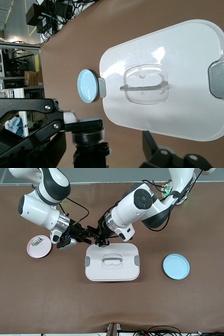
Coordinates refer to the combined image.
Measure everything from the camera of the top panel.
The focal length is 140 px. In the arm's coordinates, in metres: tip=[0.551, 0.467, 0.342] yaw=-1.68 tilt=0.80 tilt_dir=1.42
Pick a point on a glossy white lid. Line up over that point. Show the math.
Glossy white lid: at (164, 80)
Spot straight below the gripper: (169, 105)
Error right in the image ≈ -0.012 m
Error up in the image ≈ 0.054 m
Image right, in the arm's axes = (cos(yaw), sin(yaw)) = (cos(-1.68), sin(-1.68)) = (-0.109, -0.994)
Image up, in the arm's axes = (-sin(yaw), cos(yaw)) = (0.994, -0.109)
Move = error right × image right + error up × image up = -0.012 × (-0.109, -0.994) + 0.054 × (0.994, -0.109) = (0.055, 0.006) m
Goal = tip + move = (0.551, 0.467) + (0.055, 0.006) = (0.606, 0.473) m
Distance to move = √(0.055² + 0.006²) = 0.055 m
Lined up to begin with (within 0.02 m)? 0.055 ≥ 0.02, so no
